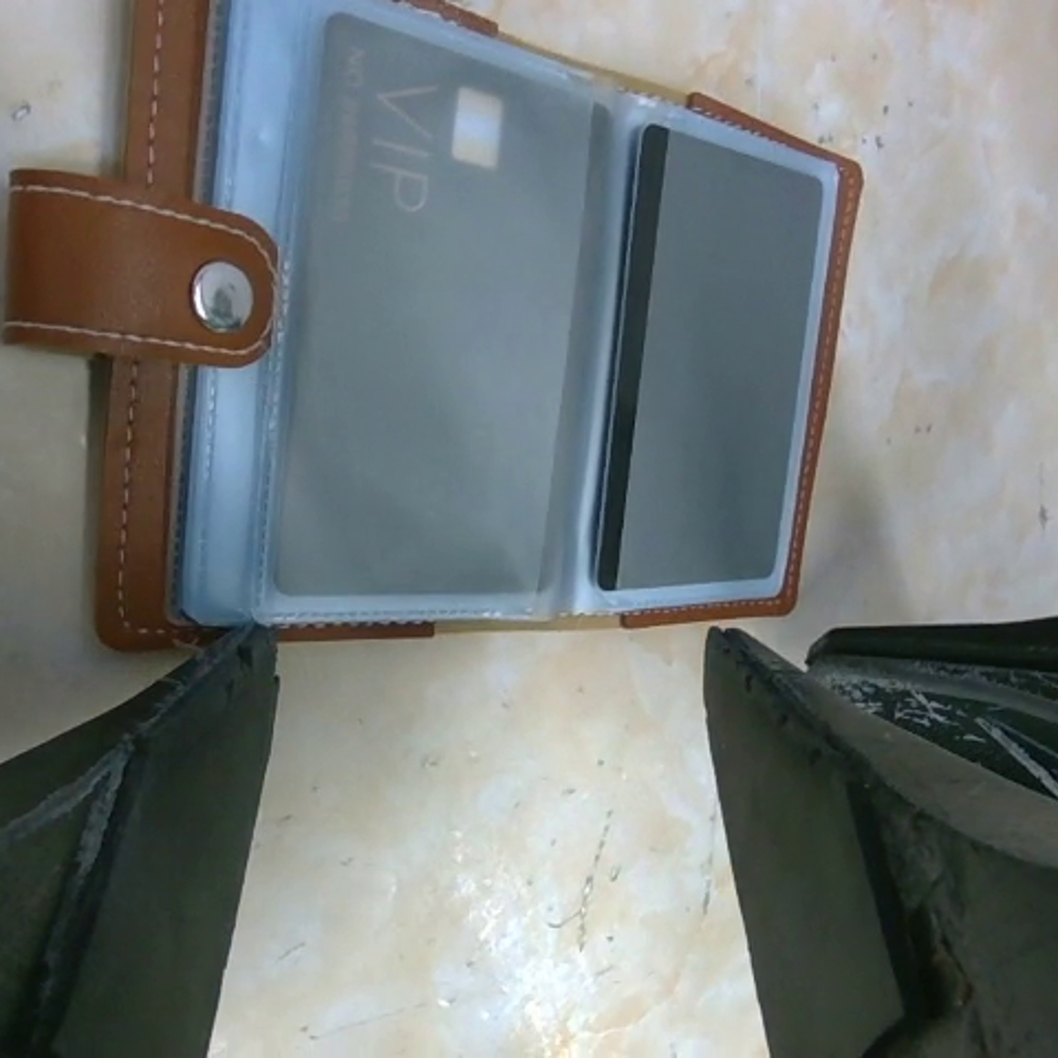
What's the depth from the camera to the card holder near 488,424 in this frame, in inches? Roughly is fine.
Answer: 6 inches
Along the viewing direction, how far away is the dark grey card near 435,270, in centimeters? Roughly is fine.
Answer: 15 centimeters
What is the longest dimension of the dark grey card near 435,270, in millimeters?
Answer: 85 millimeters
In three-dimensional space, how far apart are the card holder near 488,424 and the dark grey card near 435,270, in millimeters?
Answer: 27 millimeters
